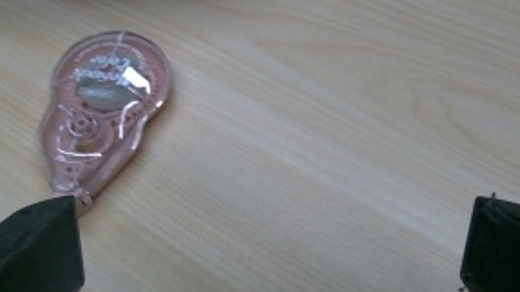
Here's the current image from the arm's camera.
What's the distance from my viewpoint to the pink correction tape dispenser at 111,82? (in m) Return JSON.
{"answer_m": 0.166}
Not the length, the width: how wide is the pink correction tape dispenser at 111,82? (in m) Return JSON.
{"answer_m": 0.043}
